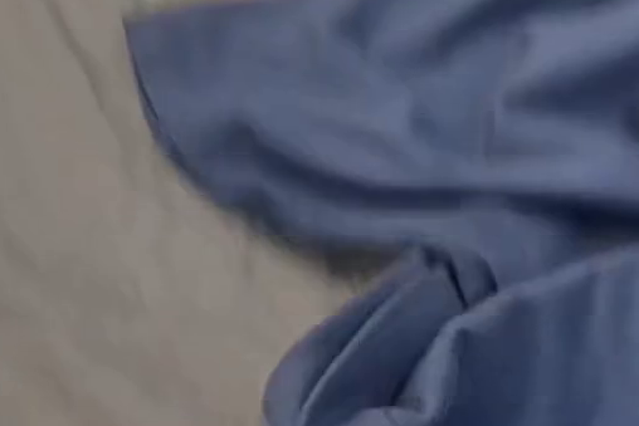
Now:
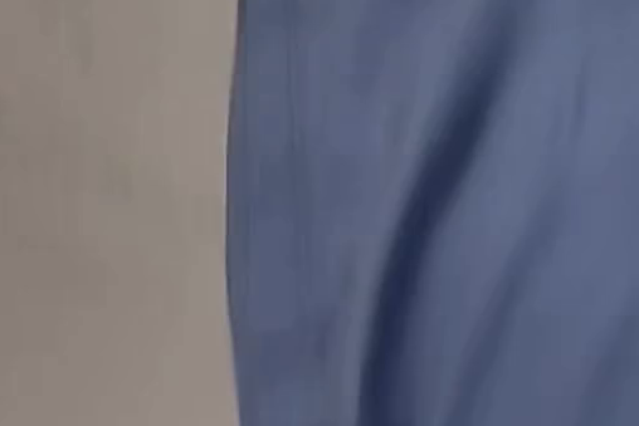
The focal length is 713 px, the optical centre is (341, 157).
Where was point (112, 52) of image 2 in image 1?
out of view
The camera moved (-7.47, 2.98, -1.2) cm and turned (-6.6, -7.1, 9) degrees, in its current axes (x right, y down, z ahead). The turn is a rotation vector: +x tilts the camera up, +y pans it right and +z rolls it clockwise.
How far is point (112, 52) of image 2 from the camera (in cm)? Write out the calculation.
In image 1: out of view, so can't triangulate
Depth ≈ 29.7 cm
